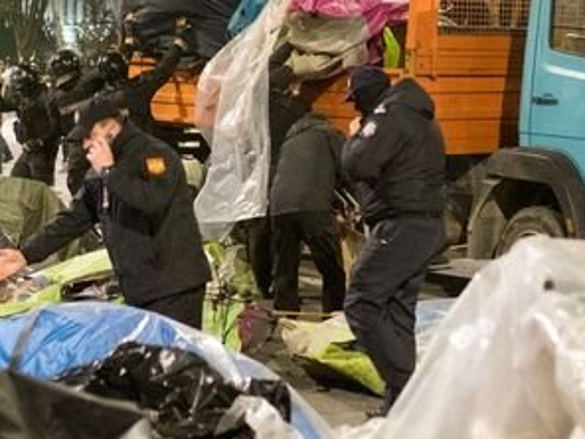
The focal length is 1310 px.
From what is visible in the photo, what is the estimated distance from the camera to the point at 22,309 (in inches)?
285

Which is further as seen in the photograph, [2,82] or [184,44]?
[2,82]

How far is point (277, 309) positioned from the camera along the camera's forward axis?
29.5ft

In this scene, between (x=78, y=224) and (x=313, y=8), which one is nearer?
(x=78, y=224)

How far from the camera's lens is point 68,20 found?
48995mm

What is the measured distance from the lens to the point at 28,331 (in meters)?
4.67

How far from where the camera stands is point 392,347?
6580 mm

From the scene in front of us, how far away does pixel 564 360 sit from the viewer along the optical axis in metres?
2.56

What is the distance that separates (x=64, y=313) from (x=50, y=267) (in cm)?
395

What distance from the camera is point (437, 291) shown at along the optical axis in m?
10.6

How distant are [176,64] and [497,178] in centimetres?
317

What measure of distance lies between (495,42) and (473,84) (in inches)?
14.4

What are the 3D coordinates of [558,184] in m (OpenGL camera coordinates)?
(1.78, 0.24, -9.00)

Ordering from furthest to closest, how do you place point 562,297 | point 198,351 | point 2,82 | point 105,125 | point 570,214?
point 2,82 > point 570,214 > point 105,125 > point 198,351 > point 562,297

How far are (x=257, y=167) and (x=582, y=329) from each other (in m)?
7.23

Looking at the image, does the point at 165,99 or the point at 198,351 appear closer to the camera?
the point at 198,351

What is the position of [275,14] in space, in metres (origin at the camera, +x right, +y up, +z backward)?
(-0.13, 1.57, -10.04)

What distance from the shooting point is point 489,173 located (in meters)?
9.51

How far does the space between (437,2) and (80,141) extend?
13.6 feet

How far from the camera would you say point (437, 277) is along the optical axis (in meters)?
10.6

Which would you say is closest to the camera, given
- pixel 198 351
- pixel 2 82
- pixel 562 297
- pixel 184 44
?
pixel 562 297

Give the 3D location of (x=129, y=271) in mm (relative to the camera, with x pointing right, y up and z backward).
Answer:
(-740, -239, -5939)

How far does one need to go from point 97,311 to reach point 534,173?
492 cm
